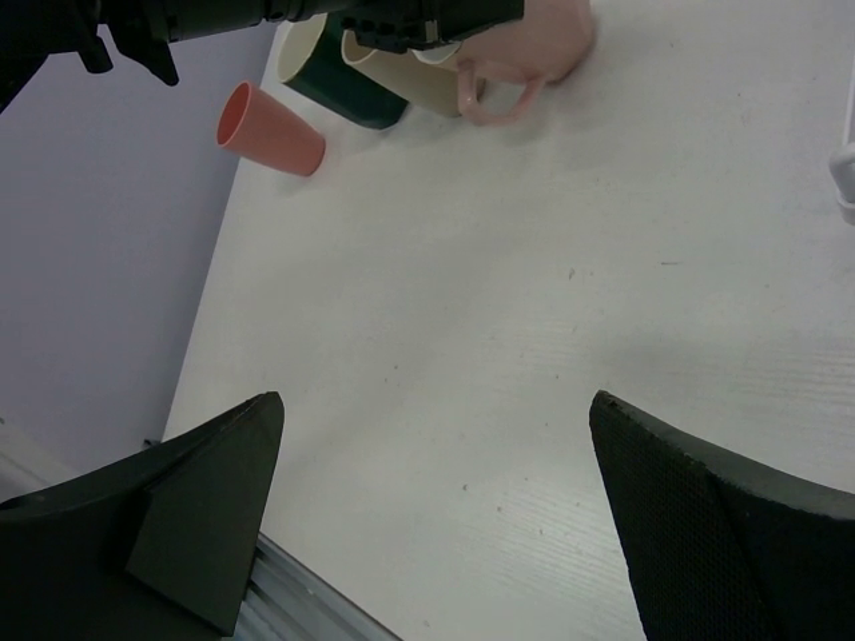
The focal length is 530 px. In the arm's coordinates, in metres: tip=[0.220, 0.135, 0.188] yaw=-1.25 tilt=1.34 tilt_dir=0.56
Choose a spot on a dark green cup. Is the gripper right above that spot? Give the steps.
Dark green cup: at (310, 66)
Going straight down, the gripper lands at: (681, 452)
Error right in the image: about -0.215 m
Error up in the image: about 0.336 m
Image right, in the arm's axes = (cos(yaw), sin(yaw)) = (cos(-1.25), sin(-1.25)) = (0.315, -0.949)
Image up, in the arm's axes = (-sin(yaw), cos(yaw)) = (0.949, 0.315)
Move = error right * image right + error up * image up = -0.215 * (0.315, -0.949) + 0.336 * (0.949, 0.315) = (0.251, 0.310) m
Target = tip + move = (0.220, 0.135) + (0.251, 0.310) = (0.471, 0.445) m
Distance to move = sqrt(0.251^2 + 0.310^2) = 0.399 m
Lined up (within 0.02 m)? 0.399 >= 0.02, so no
